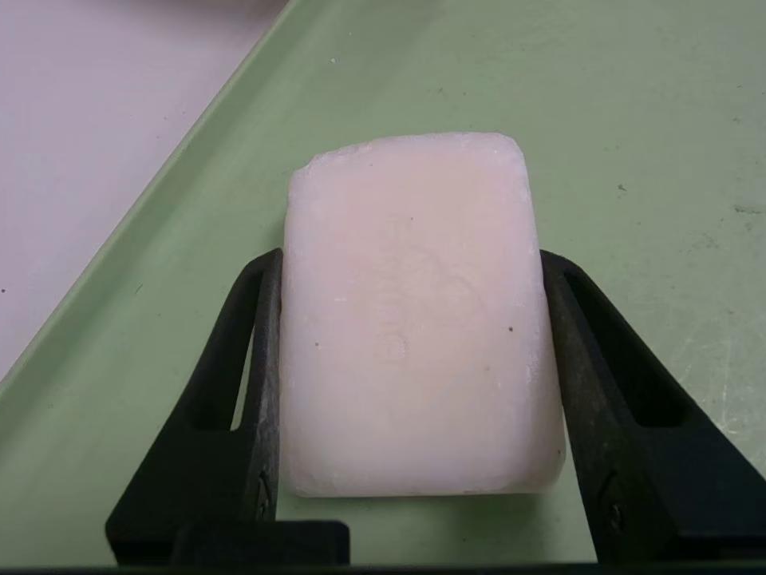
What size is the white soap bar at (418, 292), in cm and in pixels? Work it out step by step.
Actual size ≈ 7.7 cm
Edge pixels: (415, 136), (423, 494)
Size in pixels = √((423 − 415)² + (494 − 136)²) = 358 px
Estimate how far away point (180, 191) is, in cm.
16.2
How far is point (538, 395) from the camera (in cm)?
10.0
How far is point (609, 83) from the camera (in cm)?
16.0
